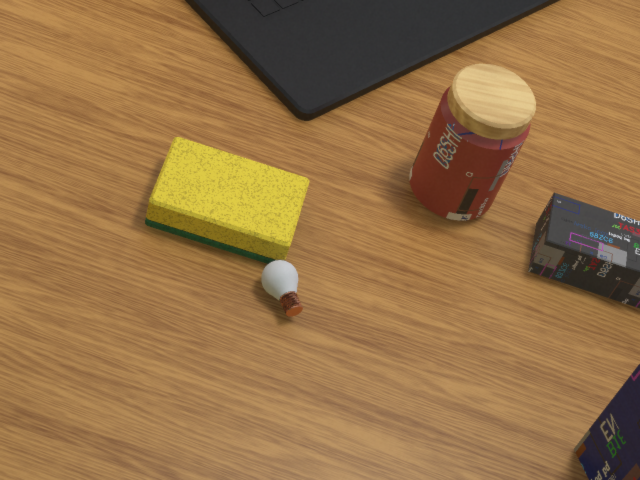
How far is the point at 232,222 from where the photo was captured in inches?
33.93

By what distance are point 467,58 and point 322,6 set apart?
0.12 metres

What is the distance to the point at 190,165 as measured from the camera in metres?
0.88

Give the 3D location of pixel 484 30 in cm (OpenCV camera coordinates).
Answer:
(13.1, -16.6, 105.8)

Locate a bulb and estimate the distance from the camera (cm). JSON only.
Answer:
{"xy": [282, 285], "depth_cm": 84.9}

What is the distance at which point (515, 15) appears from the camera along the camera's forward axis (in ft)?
3.53

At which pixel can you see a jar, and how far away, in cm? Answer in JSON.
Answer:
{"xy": [472, 141], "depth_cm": 87.5}

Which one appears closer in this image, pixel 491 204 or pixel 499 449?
pixel 499 449

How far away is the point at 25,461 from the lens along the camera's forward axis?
758 mm

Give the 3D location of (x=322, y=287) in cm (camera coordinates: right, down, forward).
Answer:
(0.2, 3.1, 88.0)

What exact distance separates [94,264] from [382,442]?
0.704 feet

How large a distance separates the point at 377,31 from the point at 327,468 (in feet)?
1.24

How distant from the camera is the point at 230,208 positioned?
0.87 metres

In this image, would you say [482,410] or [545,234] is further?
[545,234]

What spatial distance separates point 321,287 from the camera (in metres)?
0.88

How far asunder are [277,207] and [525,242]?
18.8cm

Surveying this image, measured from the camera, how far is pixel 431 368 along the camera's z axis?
0.86 metres

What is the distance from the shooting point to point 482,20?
1.06m
